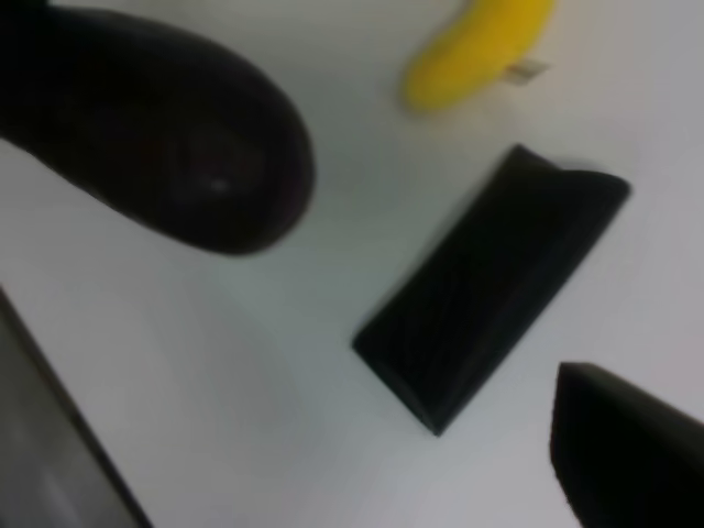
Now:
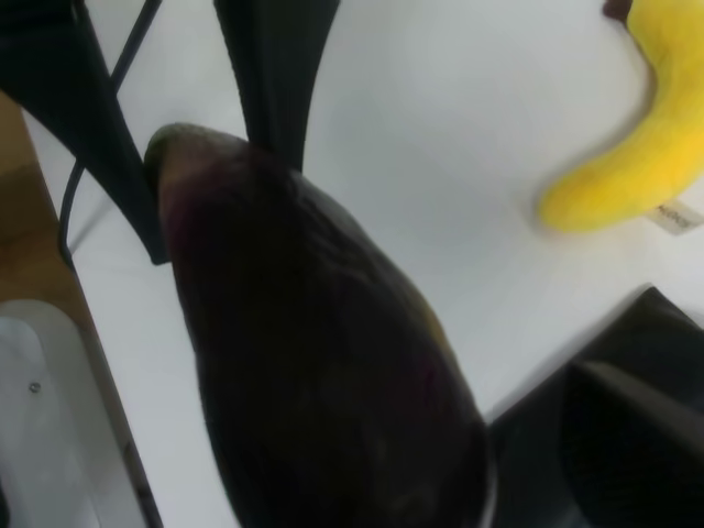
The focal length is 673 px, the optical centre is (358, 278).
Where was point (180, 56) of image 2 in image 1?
out of view
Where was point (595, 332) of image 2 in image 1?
[475, 195]
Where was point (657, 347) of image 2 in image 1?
[528, 194]
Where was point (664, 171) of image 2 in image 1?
[508, 30]
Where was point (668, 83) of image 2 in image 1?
out of view
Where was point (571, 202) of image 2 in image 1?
[429, 76]
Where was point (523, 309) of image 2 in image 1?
[407, 188]
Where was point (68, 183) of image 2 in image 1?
out of view
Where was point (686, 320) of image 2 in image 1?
[552, 166]
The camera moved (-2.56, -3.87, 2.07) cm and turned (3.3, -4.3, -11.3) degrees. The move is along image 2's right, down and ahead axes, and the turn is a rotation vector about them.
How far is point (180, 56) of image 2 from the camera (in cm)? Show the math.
Same point in image 1: out of view, so can't triangulate
Depth by eye ≈ 43.5 cm
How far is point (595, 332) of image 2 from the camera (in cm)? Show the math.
Same point in image 1: (475, 195)
Lens distortion: small
Without the rotation = (475, 195) rotated by (-3.3, 4.3, 11.3) degrees = (537, 263)
Disparity in y = 263 − 332 = -69 px
Pixels from centre = 263 − 278 = -15 px
Depth = (focal length × move down − pixels from centre × move ahead) / disparity = (673 × (-3.87) − (-15) × 2.07) / (-69) = (-2604.51 − (-31.05)) / (-69) = -2573.46 / (-69) = 37.3 cm
